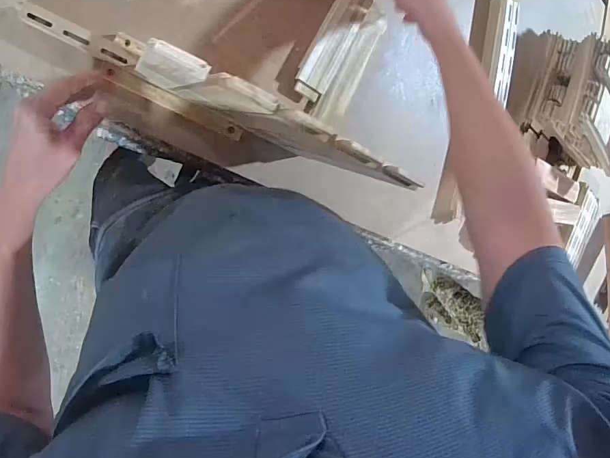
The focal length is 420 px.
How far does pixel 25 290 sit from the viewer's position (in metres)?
0.34

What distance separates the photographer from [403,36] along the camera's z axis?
0.59 meters

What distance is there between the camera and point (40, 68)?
417 millimetres

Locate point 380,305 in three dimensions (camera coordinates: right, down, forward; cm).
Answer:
(5.4, 5.6, 30.1)

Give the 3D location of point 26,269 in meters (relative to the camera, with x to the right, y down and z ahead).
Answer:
(-0.271, 0.051, 0.347)

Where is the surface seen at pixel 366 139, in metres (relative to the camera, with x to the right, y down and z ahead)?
(0.097, -0.138, 0.645)

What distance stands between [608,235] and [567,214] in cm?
36.1

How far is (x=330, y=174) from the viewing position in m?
0.63

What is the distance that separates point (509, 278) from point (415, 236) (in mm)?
410

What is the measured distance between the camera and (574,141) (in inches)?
28.64

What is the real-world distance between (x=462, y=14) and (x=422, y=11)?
0.31m

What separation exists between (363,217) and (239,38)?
340 mm

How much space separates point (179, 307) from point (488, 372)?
0.20 meters

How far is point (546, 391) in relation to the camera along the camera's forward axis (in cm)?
22.0

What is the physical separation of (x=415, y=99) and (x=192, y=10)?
36.9 centimetres

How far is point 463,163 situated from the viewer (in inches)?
15.95

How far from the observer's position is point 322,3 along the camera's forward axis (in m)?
0.54

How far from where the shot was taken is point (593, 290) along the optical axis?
44.59 inches

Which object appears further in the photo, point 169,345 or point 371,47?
point 371,47
